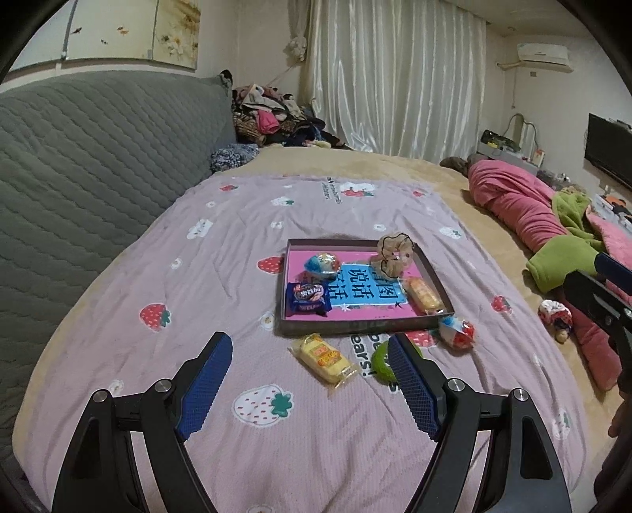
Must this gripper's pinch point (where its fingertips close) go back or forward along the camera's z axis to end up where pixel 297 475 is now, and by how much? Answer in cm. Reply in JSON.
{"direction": "forward", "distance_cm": 7.1}

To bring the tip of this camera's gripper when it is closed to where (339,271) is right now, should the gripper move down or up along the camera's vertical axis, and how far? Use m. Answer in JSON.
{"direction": "up", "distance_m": 0.033}

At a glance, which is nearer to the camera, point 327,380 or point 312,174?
point 327,380

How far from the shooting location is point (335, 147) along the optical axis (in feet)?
6.700

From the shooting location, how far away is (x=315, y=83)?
6.528 ft

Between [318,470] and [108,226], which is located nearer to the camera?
[318,470]

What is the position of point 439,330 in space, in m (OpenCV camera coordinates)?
(0.218, 0.103, 0.370)

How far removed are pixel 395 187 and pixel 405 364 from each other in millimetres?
952

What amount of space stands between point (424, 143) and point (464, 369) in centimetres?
288.0

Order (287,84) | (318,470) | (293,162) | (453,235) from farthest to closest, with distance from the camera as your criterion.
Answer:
(287,84) → (293,162) → (453,235) → (318,470)

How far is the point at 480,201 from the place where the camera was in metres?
0.850

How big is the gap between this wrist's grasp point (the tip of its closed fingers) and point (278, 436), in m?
0.203

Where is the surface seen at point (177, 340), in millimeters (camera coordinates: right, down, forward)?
(-217, 112, 337)

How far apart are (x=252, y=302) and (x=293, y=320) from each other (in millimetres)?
97

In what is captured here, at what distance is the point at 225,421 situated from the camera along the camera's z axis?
25.0 centimetres

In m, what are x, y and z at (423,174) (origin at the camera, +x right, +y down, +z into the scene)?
(0.637, -0.551, 1.218)

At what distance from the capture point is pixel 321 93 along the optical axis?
2066mm

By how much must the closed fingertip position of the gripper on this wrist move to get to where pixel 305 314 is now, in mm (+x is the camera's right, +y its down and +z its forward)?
(-12, 41, 281)

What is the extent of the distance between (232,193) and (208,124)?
684 millimetres

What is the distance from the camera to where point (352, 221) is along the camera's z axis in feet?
2.165

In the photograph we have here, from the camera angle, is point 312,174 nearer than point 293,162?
Yes

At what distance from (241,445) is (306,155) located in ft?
4.716

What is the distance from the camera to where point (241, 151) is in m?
1.236

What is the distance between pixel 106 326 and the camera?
0.322 m

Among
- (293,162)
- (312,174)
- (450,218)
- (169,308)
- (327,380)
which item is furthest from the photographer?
(293,162)

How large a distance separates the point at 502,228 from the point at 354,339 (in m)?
0.825

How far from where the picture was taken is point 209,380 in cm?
8.6
